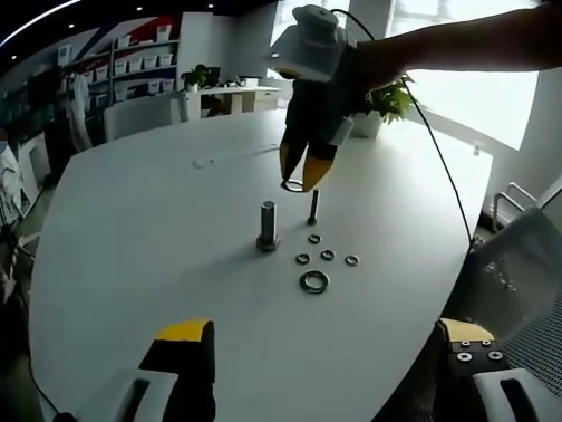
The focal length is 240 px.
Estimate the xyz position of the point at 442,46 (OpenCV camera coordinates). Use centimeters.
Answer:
(16.4, -18.5, 16.5)

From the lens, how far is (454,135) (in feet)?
5.998

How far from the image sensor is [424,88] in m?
1.890

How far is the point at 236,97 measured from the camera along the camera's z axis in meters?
2.916

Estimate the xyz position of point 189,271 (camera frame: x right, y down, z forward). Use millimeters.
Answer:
(-118, 74, 276)

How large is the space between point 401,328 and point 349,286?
8.3 centimetres

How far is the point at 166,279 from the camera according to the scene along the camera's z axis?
0.261 m

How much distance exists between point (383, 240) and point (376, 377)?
0.735ft

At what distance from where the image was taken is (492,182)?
5.269ft

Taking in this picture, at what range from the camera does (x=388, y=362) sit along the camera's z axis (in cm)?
17.9

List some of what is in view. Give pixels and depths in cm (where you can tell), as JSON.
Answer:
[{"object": "potted plant", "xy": [388, 106], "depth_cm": 79.9}, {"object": "mesh chair", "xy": [540, 295]}]

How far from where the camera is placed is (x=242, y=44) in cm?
372.5

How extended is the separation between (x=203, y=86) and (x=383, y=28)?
2414 mm

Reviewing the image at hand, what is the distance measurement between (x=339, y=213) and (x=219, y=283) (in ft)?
0.788

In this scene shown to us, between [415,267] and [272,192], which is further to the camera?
[272,192]

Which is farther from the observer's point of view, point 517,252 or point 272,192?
point 272,192

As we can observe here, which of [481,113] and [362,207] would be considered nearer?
[362,207]

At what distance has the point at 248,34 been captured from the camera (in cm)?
355.1
